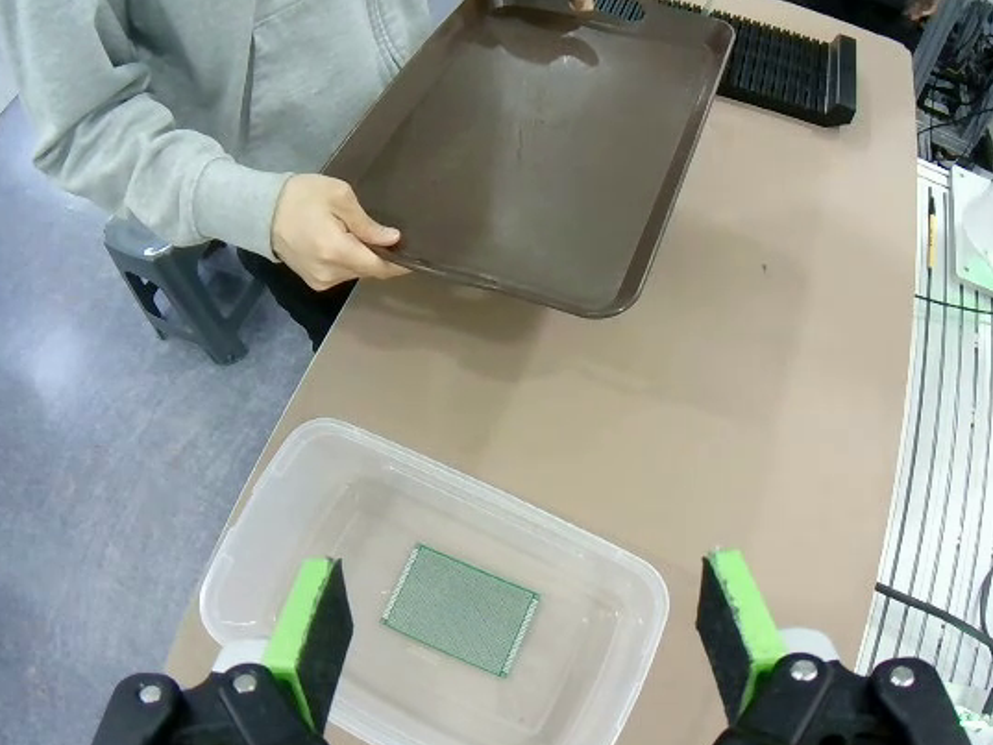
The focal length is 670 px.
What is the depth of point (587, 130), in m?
0.576
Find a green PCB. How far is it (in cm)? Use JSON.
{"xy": [463, 607], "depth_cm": 54.5}
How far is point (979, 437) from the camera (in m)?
0.743
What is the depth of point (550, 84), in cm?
60.9
